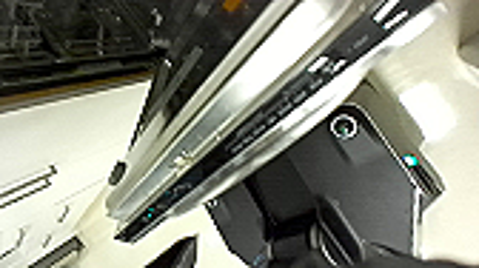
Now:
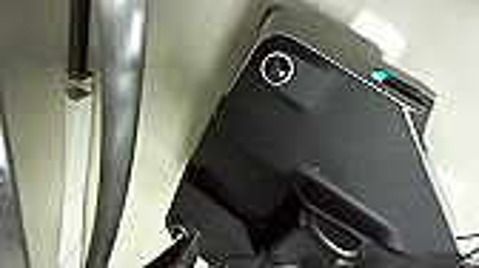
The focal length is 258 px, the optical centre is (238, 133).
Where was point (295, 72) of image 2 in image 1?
[355, 134]
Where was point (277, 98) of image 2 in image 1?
[334, 144]
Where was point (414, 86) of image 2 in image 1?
[432, 178]
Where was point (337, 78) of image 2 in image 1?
[381, 151]
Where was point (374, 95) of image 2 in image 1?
[400, 172]
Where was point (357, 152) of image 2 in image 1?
[372, 203]
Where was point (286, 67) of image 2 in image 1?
[350, 127]
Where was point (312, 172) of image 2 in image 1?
[334, 202]
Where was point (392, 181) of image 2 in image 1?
[387, 232]
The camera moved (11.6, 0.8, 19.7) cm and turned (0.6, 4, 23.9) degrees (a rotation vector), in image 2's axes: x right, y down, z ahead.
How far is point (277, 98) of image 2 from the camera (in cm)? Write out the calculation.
Same point in image 1: (334, 144)
Lens distortion: small
With the camera's turn undone = (334, 144) rotated by (-0.6, -4, -23.9) degrees = (311, 111)
Disparity in x = 311 - 277 = 34 px
Pixels from centre = 311 - 238 = 73 px
Depth = (focal length · move right - pixels from centre · move ahead) / disparity = (258 · 11.6 - 73 · 19.7) / 34 = (2992.8 - 1438.1) / 34 = 1554.7 / 34 = 45.7 cm
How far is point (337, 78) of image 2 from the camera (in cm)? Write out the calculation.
Same point in image 1: (381, 151)
Lens distortion: small
With the camera's turn undone = (381, 151) rotated by (-0.6, -4, -23.9) degrees = (355, 99)
Disparity in y = 99 - 78 = 21 px
Pixels from centre = 99 - 133 = -34 px
Depth = (focal length · move down - pixels from centre · move ahead) / disparity = (258 · 0.8 - (-34) · 19.7) / 21 = (206.4 - (-669.8)) / 21 = 876.2 / 21 = 41.7 cm
